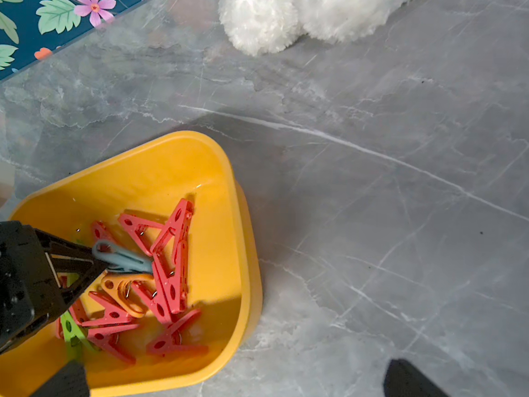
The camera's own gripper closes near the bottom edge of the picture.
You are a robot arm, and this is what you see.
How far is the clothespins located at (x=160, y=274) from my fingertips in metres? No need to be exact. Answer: 0.18
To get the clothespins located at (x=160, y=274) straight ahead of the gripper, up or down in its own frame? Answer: down
